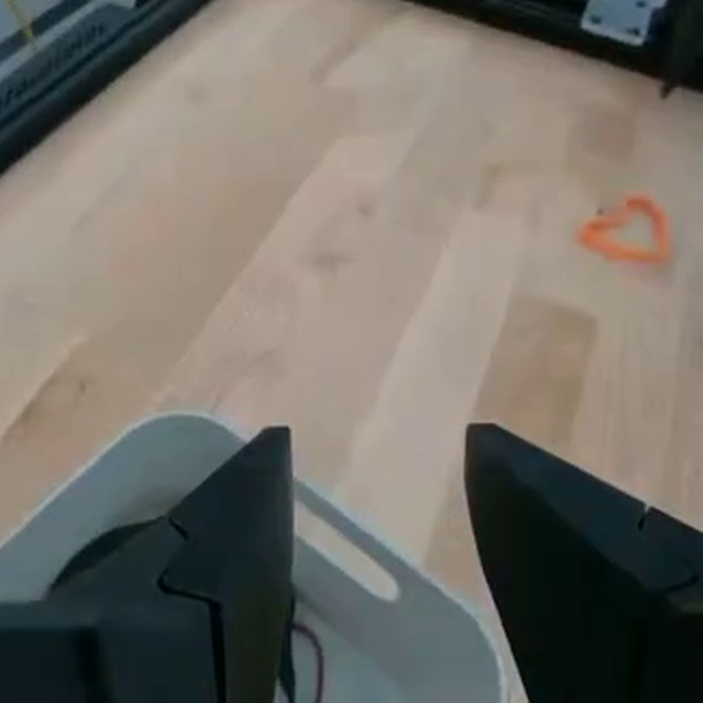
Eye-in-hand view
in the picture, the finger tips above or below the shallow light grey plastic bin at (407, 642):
above
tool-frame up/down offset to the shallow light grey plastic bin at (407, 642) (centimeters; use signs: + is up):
-12.2
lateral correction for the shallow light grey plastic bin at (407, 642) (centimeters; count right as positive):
+2.1
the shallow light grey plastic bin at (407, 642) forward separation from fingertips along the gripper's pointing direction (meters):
0.083
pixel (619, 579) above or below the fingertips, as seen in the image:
below
